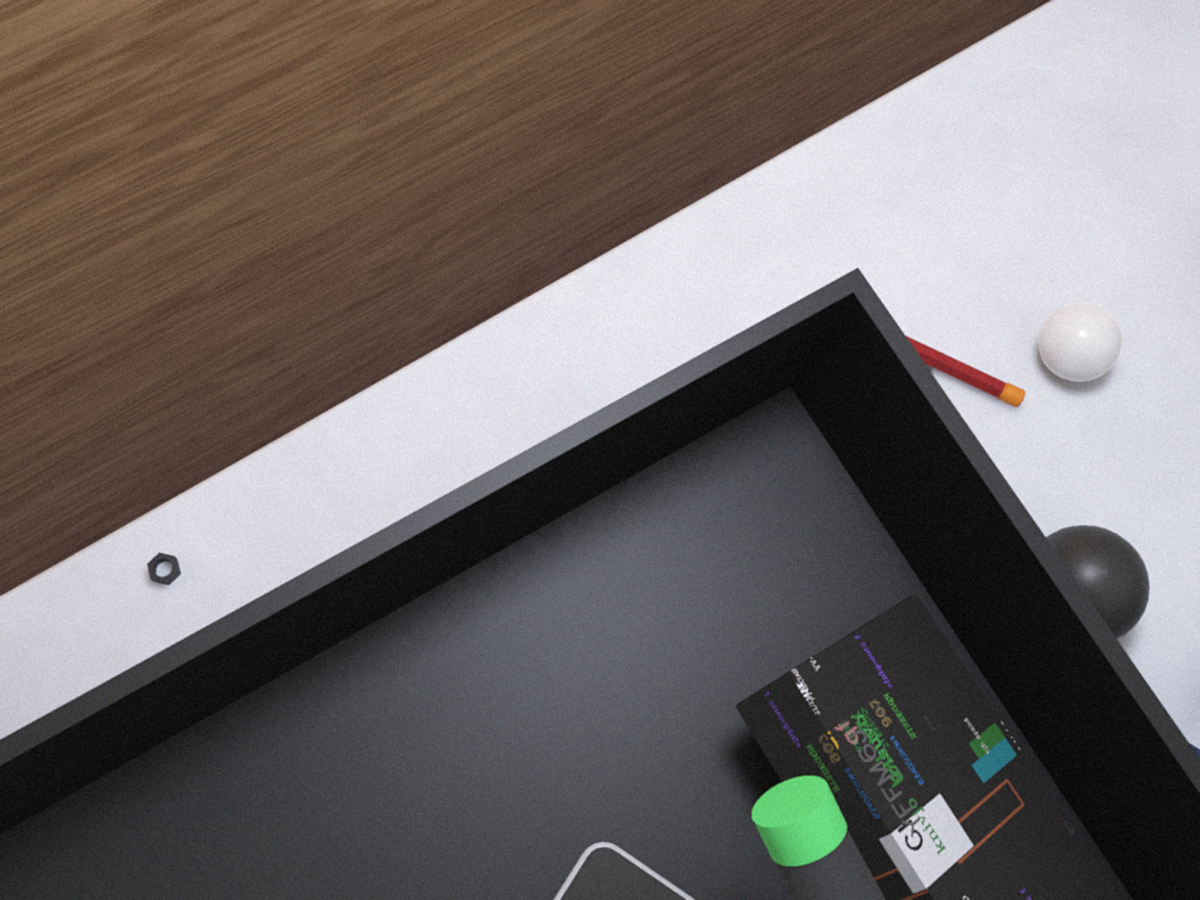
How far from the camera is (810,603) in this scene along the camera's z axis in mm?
659

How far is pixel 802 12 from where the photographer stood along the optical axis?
1192mm

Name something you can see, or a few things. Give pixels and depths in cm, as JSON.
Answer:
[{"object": "nut", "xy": [157, 561], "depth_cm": 63.3}]

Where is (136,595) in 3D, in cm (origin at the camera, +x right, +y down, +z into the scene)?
(-21.2, 6.7, 63.2)

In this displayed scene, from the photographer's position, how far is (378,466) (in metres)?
0.661

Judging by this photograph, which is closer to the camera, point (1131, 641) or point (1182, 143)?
point (1131, 641)

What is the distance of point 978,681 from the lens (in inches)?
25.79

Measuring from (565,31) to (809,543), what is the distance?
476mm

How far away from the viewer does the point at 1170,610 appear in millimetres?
678

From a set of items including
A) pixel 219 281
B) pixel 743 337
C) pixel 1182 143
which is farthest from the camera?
pixel 219 281

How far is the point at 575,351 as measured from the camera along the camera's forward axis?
27.10 inches

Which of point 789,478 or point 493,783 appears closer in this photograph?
point 493,783

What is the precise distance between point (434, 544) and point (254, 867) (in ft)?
0.554

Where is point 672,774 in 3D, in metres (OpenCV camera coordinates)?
(0.033, 0.148, 0.629)

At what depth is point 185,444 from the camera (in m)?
1.218

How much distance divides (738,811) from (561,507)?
0.160 meters

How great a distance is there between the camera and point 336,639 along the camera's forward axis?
2.042 feet

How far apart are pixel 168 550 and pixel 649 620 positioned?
8.89 inches
